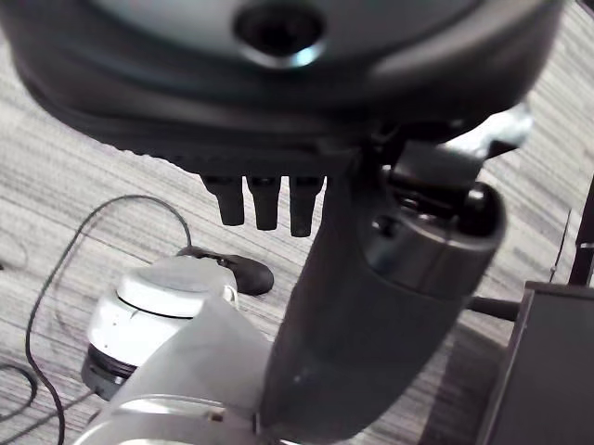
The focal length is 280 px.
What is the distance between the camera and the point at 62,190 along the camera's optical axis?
20.62 inches

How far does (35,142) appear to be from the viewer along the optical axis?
1.692 ft

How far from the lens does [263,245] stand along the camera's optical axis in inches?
24.75

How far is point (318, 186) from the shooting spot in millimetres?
112

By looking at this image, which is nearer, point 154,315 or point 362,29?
point 362,29

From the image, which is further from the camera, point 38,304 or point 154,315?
point 38,304

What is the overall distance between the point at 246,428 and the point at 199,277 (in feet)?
0.671

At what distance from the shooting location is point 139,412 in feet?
0.266

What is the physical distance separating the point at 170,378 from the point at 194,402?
0.017m

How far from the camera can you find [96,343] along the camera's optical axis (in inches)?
8.33

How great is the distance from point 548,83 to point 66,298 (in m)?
1.395

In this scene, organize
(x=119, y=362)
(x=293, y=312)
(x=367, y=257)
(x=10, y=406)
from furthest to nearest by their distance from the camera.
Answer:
(x=10, y=406), (x=119, y=362), (x=293, y=312), (x=367, y=257)

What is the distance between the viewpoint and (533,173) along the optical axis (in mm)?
838

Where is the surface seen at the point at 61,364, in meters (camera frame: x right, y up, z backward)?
(-0.442, -0.244, -0.518)

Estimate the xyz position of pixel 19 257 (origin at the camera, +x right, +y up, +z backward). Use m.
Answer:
(-0.507, -0.042, -0.501)

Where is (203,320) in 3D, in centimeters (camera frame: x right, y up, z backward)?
(-6.0, -5.5, -17.9)

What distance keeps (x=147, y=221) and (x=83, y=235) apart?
11.3cm

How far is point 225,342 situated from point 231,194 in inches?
3.18

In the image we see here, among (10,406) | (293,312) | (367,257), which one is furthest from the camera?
(10,406)

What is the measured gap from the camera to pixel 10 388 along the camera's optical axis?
49.2 cm

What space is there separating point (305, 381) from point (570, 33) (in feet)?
4.568

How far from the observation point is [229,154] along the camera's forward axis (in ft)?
0.212
